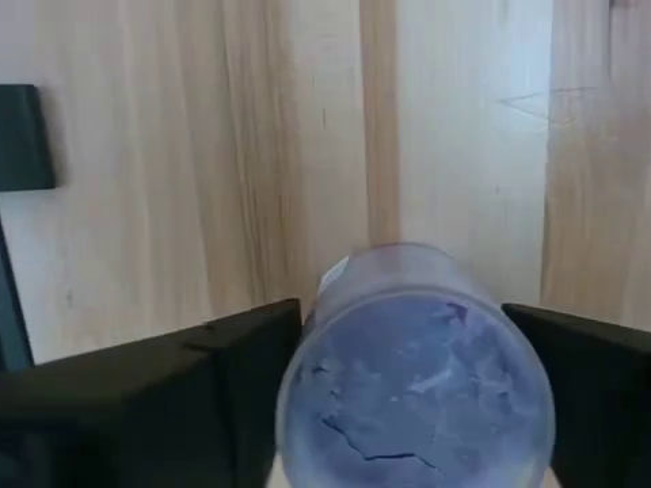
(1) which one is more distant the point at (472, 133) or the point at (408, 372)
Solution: the point at (472, 133)
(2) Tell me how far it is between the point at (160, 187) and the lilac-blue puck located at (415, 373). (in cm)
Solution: 7.9 cm
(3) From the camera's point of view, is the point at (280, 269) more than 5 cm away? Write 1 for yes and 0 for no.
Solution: 1
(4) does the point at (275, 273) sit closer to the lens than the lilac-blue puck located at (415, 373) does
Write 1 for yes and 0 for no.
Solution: 0
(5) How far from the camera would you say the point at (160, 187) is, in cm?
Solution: 11.5 cm
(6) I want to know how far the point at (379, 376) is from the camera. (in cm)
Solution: 7.7 cm
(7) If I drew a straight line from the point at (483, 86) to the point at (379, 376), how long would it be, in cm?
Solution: 7.0 cm
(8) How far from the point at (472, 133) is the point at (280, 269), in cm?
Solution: 5.9 cm
